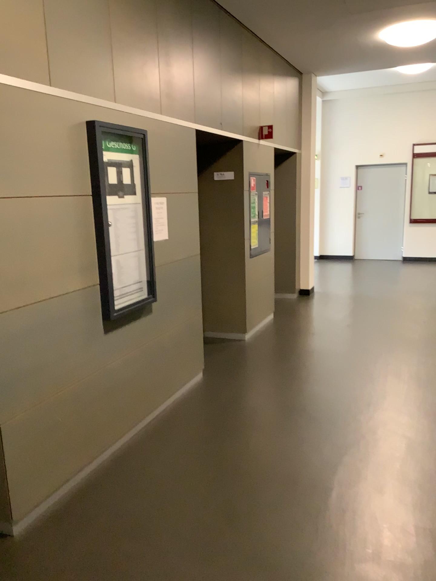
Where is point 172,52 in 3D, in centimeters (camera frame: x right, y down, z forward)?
(-32, -168, 350)

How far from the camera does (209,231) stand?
4.94 m

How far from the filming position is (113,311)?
2.93 m

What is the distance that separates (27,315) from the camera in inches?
91.0

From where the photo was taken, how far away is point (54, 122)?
242 cm

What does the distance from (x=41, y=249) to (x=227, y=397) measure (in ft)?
6.58

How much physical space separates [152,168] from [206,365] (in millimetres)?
1990

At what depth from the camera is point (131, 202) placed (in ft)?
10.1

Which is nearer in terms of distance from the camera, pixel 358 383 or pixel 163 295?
pixel 163 295

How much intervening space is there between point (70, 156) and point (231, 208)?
2602mm

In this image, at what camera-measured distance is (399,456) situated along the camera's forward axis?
2.90 meters

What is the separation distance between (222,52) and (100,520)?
3874 millimetres

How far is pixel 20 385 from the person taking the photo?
230 cm

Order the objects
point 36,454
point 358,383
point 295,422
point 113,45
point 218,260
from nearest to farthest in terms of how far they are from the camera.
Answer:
1. point 36,454
2. point 113,45
3. point 295,422
4. point 358,383
5. point 218,260

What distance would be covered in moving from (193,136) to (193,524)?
280 centimetres

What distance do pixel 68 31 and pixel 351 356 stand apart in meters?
3.53

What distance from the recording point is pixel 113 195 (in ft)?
9.53

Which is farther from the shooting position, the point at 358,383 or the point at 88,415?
the point at 358,383

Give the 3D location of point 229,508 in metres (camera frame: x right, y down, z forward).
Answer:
(0.06, 1.15, 2.48)

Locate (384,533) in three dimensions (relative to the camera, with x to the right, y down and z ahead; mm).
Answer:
(779, 1166, 2264)

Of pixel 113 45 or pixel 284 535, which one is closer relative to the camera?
pixel 284 535

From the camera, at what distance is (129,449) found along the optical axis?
10.0 feet

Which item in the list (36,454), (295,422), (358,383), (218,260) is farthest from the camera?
(218,260)
